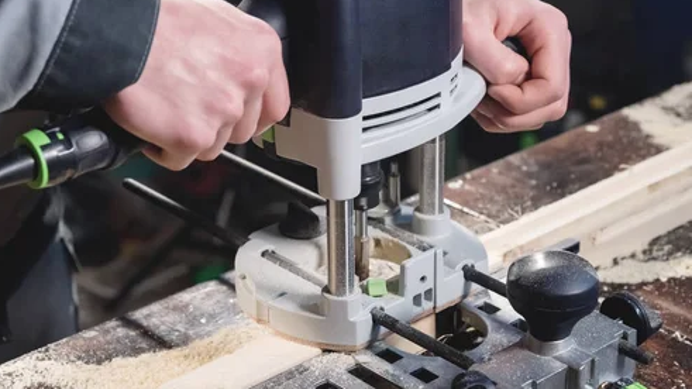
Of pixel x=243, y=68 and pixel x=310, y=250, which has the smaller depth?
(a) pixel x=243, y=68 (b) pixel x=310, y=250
a

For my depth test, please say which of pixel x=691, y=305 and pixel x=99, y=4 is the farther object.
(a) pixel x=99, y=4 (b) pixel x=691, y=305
b

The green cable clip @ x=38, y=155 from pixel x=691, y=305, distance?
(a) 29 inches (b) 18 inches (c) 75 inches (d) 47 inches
b

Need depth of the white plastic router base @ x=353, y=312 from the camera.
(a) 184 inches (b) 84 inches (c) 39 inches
c

